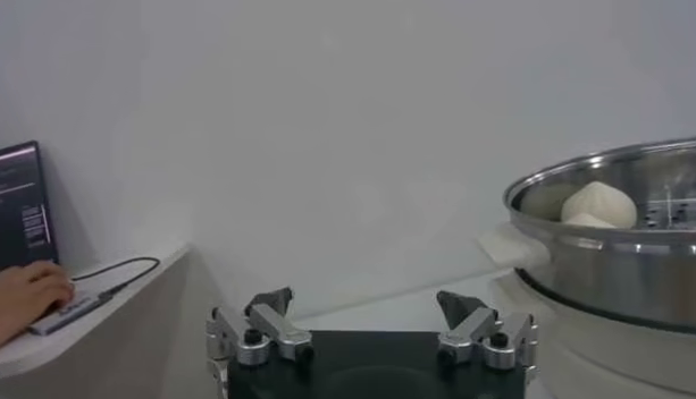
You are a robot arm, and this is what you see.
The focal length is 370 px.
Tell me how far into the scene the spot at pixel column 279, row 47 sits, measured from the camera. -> 60.5 cm.
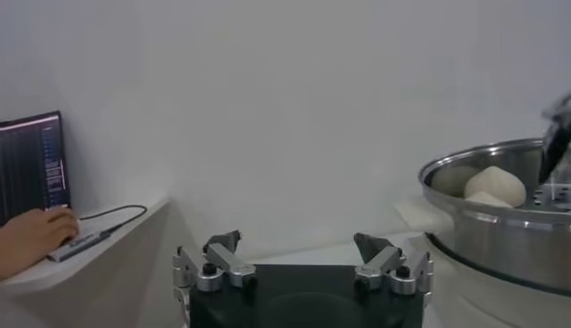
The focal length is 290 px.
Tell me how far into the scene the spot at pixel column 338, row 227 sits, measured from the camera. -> 68.5 cm.
